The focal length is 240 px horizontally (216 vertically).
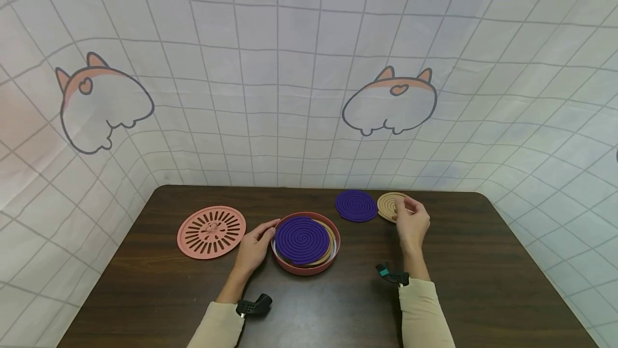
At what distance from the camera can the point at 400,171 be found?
2.293 ft

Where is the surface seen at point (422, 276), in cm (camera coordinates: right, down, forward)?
(21.6, 21.8, 46.0)

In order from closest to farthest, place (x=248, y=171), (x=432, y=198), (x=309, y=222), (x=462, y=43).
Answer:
(x=462, y=43) < (x=309, y=222) < (x=248, y=171) < (x=432, y=198)

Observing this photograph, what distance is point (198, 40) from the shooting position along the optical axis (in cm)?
41.9

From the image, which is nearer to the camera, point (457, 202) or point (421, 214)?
point (421, 214)

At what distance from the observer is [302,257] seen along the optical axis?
516 millimetres

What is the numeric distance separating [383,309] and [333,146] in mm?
414

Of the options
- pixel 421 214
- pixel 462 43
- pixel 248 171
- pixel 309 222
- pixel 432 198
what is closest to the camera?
pixel 462 43

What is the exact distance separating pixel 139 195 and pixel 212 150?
0.23 metres

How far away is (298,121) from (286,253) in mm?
325

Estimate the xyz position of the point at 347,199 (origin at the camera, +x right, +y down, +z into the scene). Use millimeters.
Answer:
(112, 81, 702)

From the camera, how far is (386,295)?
513 millimetres

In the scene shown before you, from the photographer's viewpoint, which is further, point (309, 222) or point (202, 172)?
point (202, 172)

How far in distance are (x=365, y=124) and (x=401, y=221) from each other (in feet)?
0.83

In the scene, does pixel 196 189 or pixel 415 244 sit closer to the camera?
pixel 415 244

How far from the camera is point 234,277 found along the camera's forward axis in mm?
469

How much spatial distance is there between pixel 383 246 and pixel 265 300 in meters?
0.32

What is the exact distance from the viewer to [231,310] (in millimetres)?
426

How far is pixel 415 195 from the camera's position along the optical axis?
77.8 cm

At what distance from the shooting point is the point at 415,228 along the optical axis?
19.78 inches

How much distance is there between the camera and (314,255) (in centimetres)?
52.1

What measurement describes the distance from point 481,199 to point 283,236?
0.64 meters

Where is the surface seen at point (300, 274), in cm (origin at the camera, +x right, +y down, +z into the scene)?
(-2.1, 25.0, 53.8)
